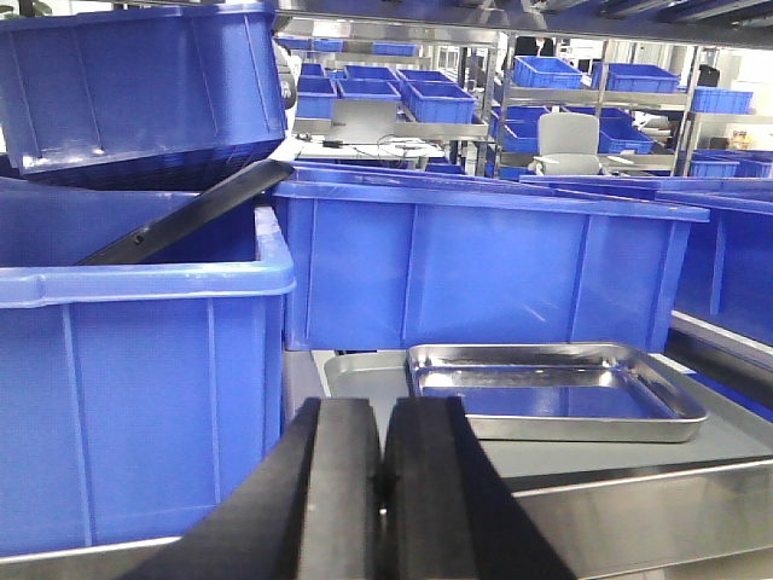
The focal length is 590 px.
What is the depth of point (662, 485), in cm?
40.4
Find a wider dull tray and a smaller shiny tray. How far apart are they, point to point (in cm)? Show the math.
Wider dull tray: pixel (362, 377), depth ≈ 57.1 cm
Smaller shiny tray: pixel (556, 393), depth ≈ 55.5 cm
Difference across the image ≈ 18.0 cm
Depth difference = 57.1 − 55.5 = 1.6 cm
Total distance = √(difference across the image² + depth difference²) = √(18.0² + 1.6²) = 18.1 cm
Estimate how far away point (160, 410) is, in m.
0.338
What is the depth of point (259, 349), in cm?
33.9
